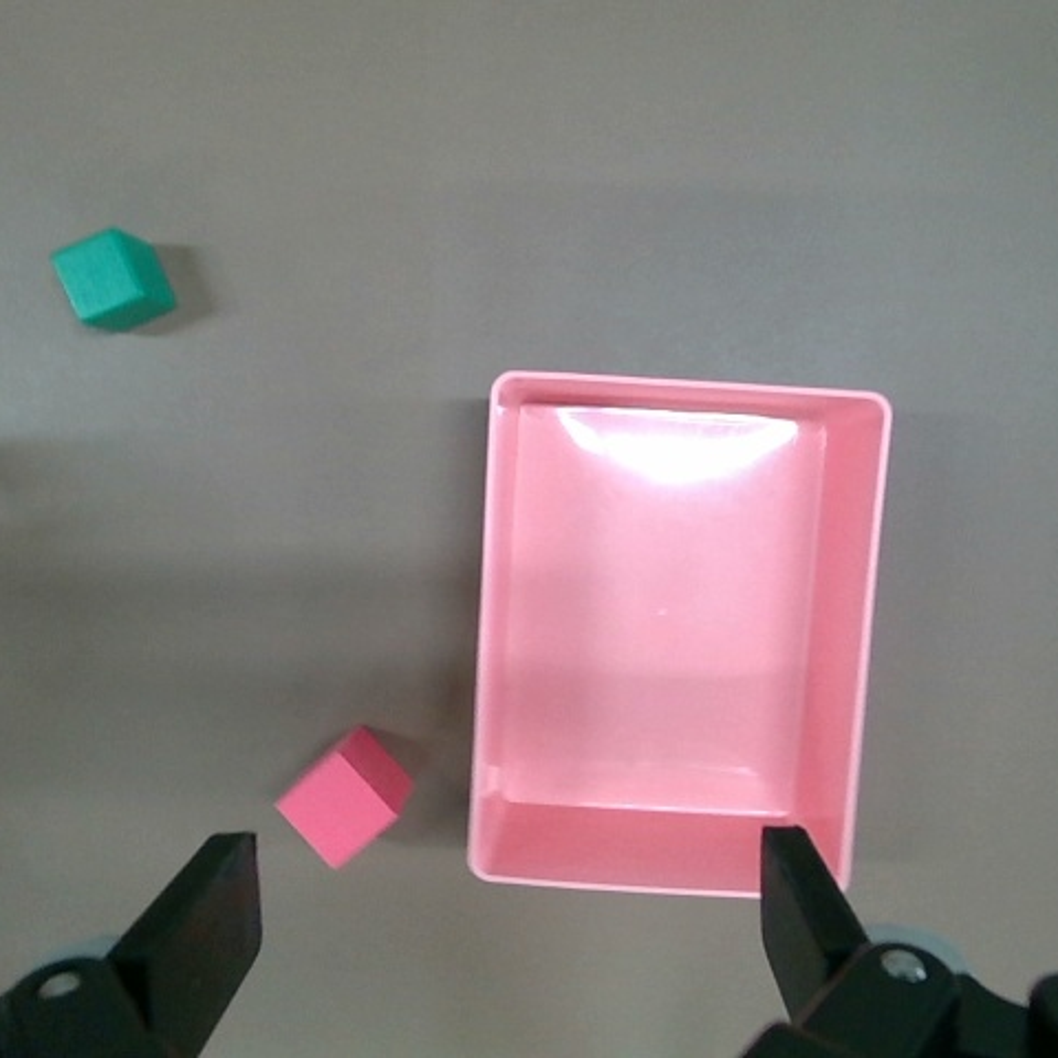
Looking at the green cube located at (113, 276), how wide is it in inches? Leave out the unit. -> 2.6
